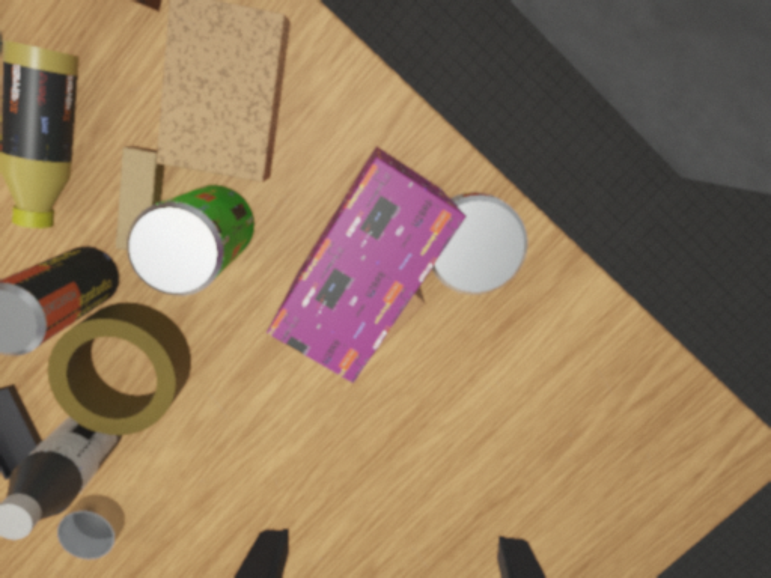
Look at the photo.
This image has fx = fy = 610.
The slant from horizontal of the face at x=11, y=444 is 0°.
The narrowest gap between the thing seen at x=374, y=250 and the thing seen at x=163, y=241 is 5 cm.
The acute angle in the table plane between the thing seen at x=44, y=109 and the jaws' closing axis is 79°.
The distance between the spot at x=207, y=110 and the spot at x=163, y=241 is 12 cm.
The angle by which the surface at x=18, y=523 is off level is 0°.
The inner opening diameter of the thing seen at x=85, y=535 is 5 cm.
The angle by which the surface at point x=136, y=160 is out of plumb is 90°.
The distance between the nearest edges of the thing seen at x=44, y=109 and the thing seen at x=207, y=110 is 7 cm.
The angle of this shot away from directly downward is 16°.
